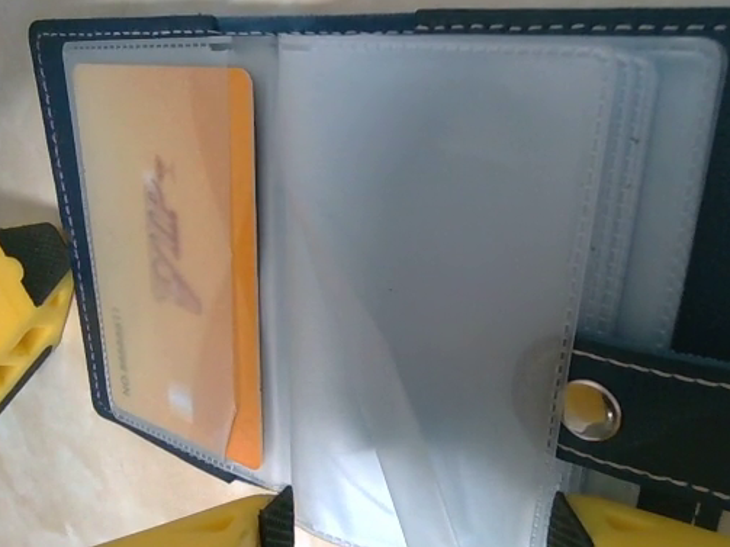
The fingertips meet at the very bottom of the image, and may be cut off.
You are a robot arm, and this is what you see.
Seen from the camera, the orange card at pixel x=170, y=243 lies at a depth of 12.5 cm.
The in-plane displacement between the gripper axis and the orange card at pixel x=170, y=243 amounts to 5.4 cm to the left and 3.1 cm up.
